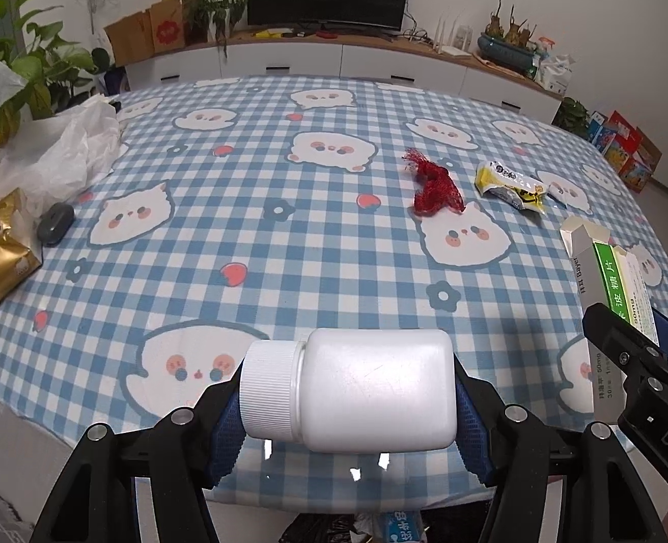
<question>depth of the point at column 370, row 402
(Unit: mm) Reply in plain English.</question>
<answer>The point at column 370, row 402 lies at roughly 83 mm from the camera.</answer>
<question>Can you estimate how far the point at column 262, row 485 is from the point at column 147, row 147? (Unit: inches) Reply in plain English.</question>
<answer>The straight-line distance between the point at column 147, row 147 and the point at column 262, row 485 is 16.2 in.</answer>
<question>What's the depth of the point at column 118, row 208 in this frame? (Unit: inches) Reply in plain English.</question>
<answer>The point at column 118, row 208 is at a depth of 11.0 in.</answer>
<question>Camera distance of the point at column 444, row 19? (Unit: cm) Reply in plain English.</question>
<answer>The point at column 444, row 19 appears at a camera distance of 108.3 cm.</answer>
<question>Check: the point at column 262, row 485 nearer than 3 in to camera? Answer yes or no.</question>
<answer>No.</answer>
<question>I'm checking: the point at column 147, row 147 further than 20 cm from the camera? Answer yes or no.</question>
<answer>Yes.</answer>
